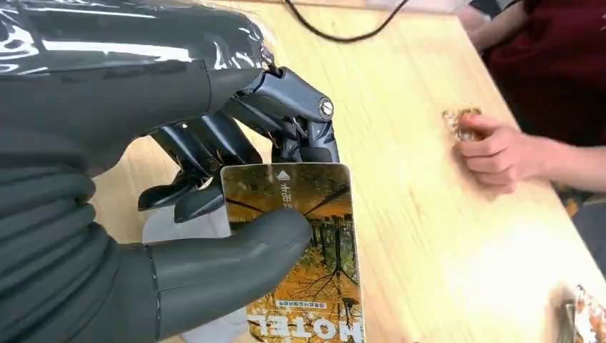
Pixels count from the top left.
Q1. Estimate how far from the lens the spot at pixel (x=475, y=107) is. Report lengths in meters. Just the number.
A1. 0.403

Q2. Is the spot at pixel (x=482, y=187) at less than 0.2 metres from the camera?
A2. No.

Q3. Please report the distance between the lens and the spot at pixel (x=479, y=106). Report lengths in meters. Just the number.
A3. 0.408

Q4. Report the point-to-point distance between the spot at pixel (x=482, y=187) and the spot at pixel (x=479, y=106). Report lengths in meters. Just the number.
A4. 0.128

